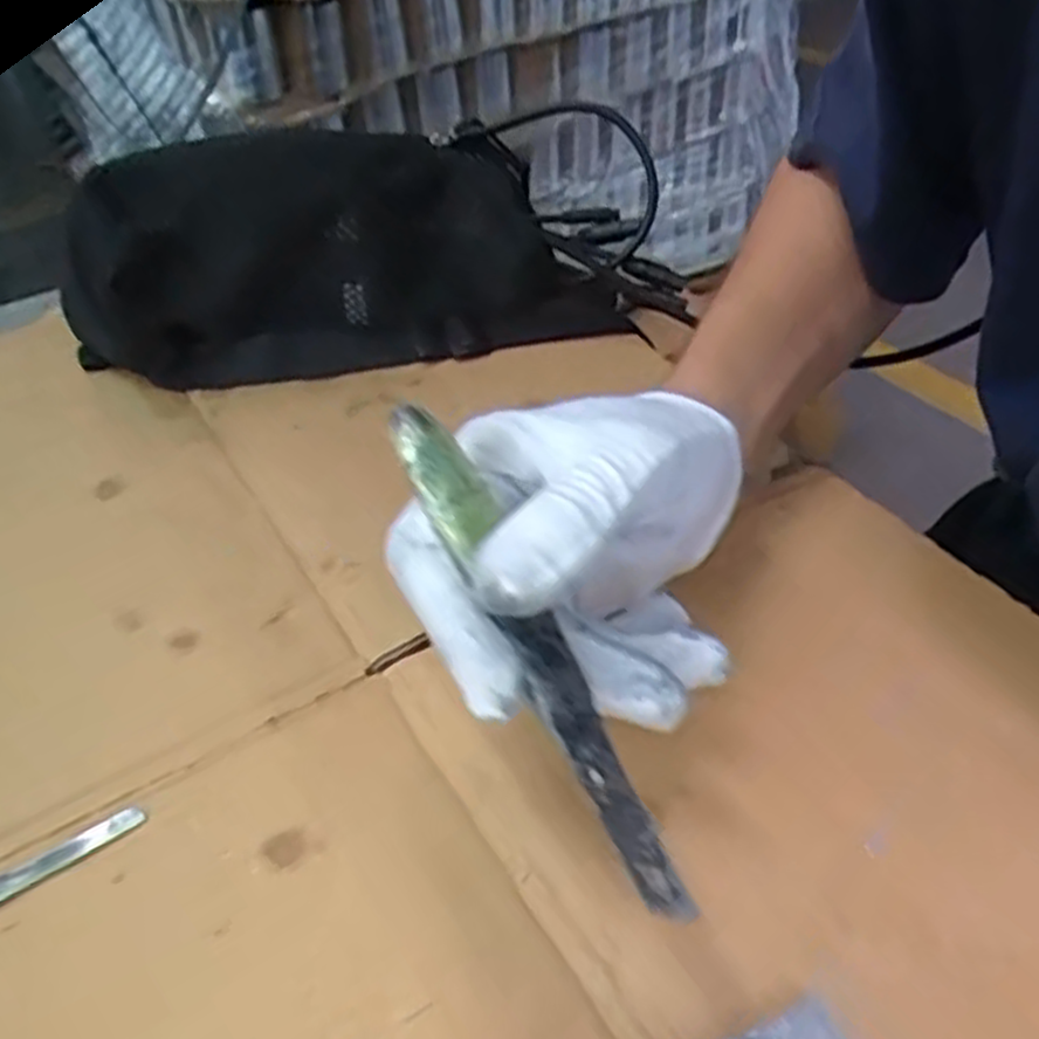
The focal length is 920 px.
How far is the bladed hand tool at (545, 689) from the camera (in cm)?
22.0
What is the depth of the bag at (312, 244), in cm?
43.4
